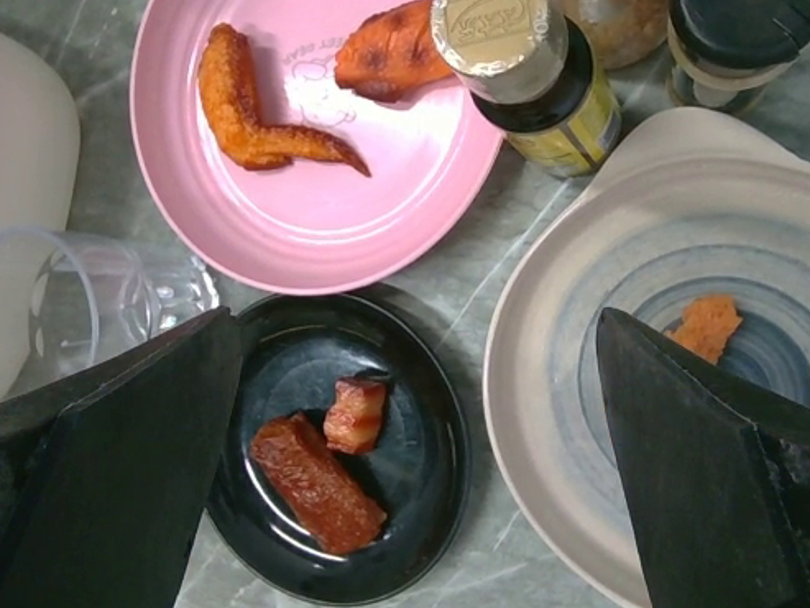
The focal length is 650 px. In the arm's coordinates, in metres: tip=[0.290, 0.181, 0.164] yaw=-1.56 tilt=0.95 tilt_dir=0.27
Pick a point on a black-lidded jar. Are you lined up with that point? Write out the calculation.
Black-lidded jar: at (748, 7)
Going straight down, the gripper lands at: (537, 294)
Error right in the image ≈ 0.075 m
Error up in the image ≈ 0.080 m
Image right, in the arm's axes = (cos(yaw), sin(yaw)) = (cos(-1.56), sin(-1.56)) = (0.011, -1.000)
Image up, in the arm's axes = (-sin(yaw), cos(yaw)) = (1.000, 0.011)
Move = error right · image right + error up · image up = 0.075 · (0.011, -1.000) + 0.080 · (1.000, 0.011) = (0.081, -0.074) m
New position = tip + move = (0.290, 0.181) + (0.081, -0.074) = (0.371, 0.107) m
Length of the move = √(0.081² + (-0.074)²) = 0.110 m
Lined up (within 0.02 m)? 0.110 ≥ 0.02, so no
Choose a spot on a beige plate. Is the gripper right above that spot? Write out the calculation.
Beige plate: at (756, 345)
Going straight down, the gripper lands at: (537, 294)
Error right in the image ≈ 0.086 m
Error up in the image ≈ -0.020 m
Image right, in the arm's axes = (cos(yaw), sin(yaw)) = (cos(-1.56), sin(-1.56)) = (0.011, -1.000)
Image up, in the arm's axes = (-sin(yaw), cos(yaw)) = (1.000, 0.011)
Move = error right · image right + error up · image up = 0.086 · (0.011, -1.000) + (-0.020) · (1.000, 0.011) = (-0.019, -0.086) m
New position = tip + move = (0.290, 0.181) + (-0.019, -0.086) = (0.271, 0.095) m
Length of the move = √((-0.019)² + (-0.086)²) = 0.088 m
Lined up (within 0.02 m)? 0.088 ≥ 0.02, so no
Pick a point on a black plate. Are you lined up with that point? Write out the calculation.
Black plate: at (424, 467)
Going straight down, the gripper lands at: (537, 294)
Error right in the image ≈ -0.056 m
Error up in the image ≈ -0.082 m
Image right, in the arm's axes = (cos(yaw), sin(yaw)) = (cos(-1.56), sin(-1.56)) = (0.011, -1.000)
Image up, in the arm's axes = (-sin(yaw), cos(yaw)) = (1.000, 0.011)
Move = error right · image right + error up · image up = -0.056 · (0.011, -1.000) + (-0.082) · (1.000, 0.011) = (-0.083, 0.055) m
New position = tip + move = (0.290, 0.181) + (-0.083, 0.055) = (0.207, 0.236) m
Length of the move = √((-0.083)² + 0.055²) = 0.100 m
Lined up (within 0.02 m)? 0.100 ≥ 0.02, so no
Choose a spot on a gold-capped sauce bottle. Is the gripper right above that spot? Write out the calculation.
Gold-capped sauce bottle: at (534, 66)
Going straight down, the gripper lands at: (537, 294)
Error right in the image ≈ 0.027 m
Error up in the image ≈ 0.058 m
Image right, in the arm's axes = (cos(yaw), sin(yaw)) = (cos(-1.56), sin(-1.56)) = (0.011, -1.000)
Image up, in the arm's axes = (-sin(yaw), cos(yaw)) = (1.000, 0.011)
Move = error right · image right + error up · image up = 0.027 · (0.011, -1.000) + 0.058 · (1.000, 0.011) = (0.058, -0.026) m
New position = tip + move = (0.290, 0.181) + (0.058, -0.026) = (0.348, 0.155) m
Length of the move = √(0.058² + (-0.026)²) = 0.064 m
Lined up (within 0.02 m)? 0.064 ≥ 0.02, so no
